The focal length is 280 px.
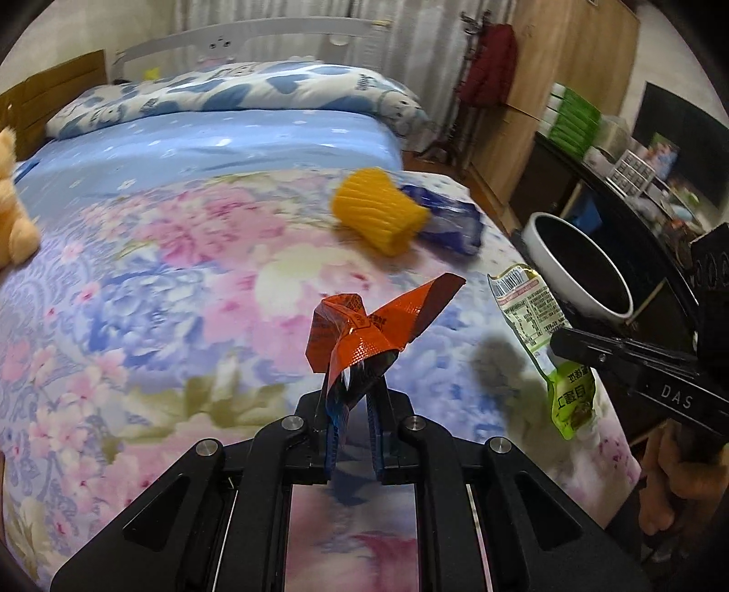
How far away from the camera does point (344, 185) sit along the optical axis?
237mm

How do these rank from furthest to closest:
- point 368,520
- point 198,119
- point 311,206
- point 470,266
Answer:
point 198,119
point 311,206
point 470,266
point 368,520

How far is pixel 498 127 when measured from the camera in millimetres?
1501

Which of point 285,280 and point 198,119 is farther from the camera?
point 198,119

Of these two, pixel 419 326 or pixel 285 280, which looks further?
pixel 285 280

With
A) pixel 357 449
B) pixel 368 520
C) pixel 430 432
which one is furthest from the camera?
pixel 357 449

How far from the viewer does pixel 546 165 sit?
1033mm

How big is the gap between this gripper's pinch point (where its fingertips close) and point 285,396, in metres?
0.05

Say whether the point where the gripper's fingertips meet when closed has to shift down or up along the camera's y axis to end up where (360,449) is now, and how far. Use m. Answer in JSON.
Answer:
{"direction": "down", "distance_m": 0.050}

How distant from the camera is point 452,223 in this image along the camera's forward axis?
0.24m

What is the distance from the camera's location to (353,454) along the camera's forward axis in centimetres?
14.1

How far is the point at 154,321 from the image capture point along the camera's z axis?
17.3 centimetres

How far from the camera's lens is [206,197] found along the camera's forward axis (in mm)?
281

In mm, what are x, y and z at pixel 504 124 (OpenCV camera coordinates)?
(1037, -1185, 1418)

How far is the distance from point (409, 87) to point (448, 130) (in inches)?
18.77

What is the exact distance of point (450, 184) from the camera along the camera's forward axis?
1.271 feet

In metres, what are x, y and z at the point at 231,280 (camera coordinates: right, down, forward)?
(-0.095, -0.015, 0.209)

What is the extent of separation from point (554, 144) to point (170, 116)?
66.24 inches

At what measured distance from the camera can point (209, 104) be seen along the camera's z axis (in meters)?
0.73

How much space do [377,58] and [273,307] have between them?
5.111ft

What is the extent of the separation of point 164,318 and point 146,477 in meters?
0.12

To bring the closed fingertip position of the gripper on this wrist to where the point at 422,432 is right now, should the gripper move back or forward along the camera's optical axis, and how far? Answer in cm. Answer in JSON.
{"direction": "back", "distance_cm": 5.9}

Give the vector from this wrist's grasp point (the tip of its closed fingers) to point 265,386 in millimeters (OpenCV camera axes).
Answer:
(-52, 18, 30)

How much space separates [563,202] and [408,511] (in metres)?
1.36

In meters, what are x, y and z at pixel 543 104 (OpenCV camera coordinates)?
(1.051, -1.066, 0.975)

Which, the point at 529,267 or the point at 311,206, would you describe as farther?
the point at 311,206

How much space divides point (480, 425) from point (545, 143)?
1530 millimetres
